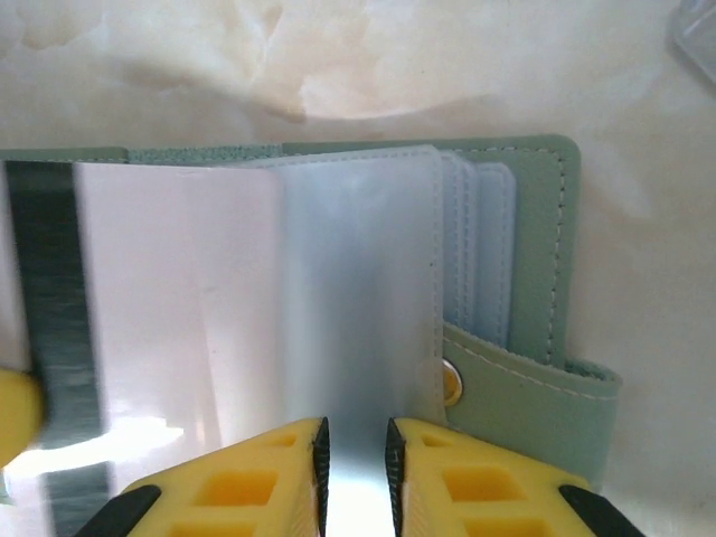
range to pixel (361,79) (centimetres)	9.0
range to pixel (509,210) (centimetres)	8.3
range to pixel (584,37) (centimetres)	7.6
range to pixel (698,512) (centimetres)	8.2
